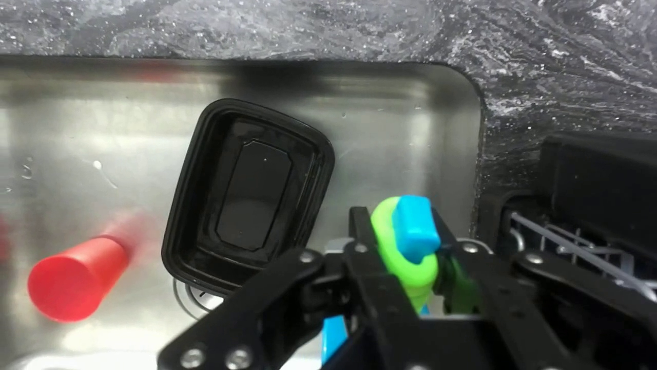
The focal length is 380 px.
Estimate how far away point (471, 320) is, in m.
0.096
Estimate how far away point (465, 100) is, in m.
0.330
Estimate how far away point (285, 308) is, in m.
0.107
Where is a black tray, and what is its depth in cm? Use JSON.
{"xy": [256, 171], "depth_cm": 46.3}
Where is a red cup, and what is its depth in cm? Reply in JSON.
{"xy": [74, 276], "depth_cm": 41.1}
